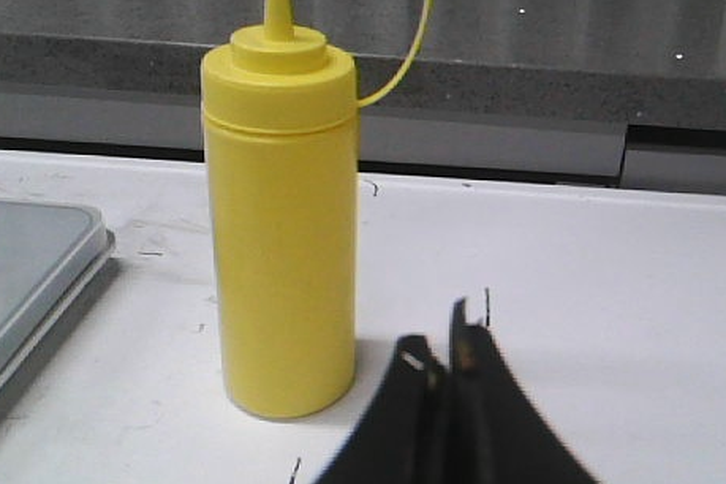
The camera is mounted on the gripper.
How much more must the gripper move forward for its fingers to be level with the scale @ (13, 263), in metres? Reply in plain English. Along the gripper's pointing direction, the scale @ (13, 263) lies ahead of the fingertips by 0.260 metres.
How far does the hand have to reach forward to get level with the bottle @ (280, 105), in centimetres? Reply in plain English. The axial distance from the jaws to the bottle @ (280, 105) is 18.6 centimetres.
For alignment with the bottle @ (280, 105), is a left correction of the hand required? Yes.
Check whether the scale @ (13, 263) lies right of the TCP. No.
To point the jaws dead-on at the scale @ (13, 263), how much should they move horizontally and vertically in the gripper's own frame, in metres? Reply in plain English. To line the gripper up with the scale @ (13, 263) in its own frame, it should move 0.218 metres to the left and 0.110 metres down.
